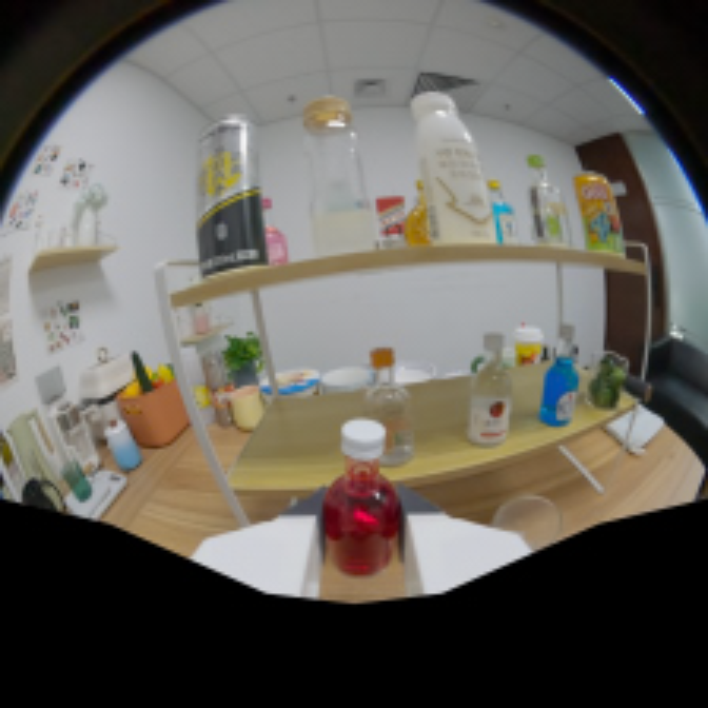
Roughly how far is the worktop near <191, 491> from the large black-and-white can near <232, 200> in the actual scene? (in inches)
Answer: 19.4 inches
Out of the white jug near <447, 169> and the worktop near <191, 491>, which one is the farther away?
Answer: The worktop
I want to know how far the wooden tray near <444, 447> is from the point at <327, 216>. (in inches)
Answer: 8.4 inches
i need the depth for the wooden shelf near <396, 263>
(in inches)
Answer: 6.2 inches
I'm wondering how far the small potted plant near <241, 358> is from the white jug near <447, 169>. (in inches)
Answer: 53.1 inches
